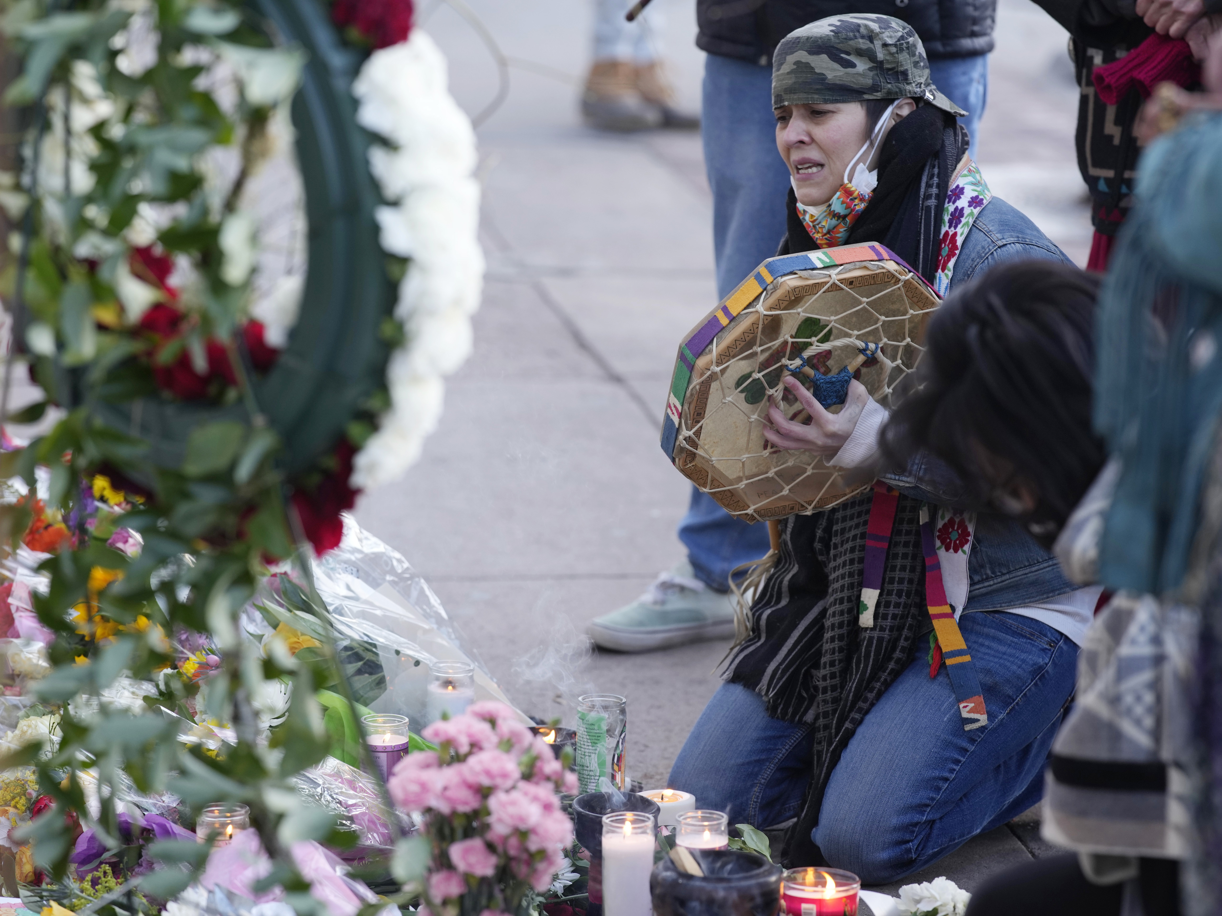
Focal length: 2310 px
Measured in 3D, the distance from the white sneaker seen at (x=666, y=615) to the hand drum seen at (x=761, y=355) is 0.93 m.
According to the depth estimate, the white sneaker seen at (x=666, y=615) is 3.78 m from the camera.
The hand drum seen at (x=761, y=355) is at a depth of 2.95 m.
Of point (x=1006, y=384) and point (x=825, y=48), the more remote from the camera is point (x=825, y=48).
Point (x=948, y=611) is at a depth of 3.03 m.
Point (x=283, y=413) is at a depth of 2.26 m.
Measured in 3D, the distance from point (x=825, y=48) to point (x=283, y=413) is 1.14 m.
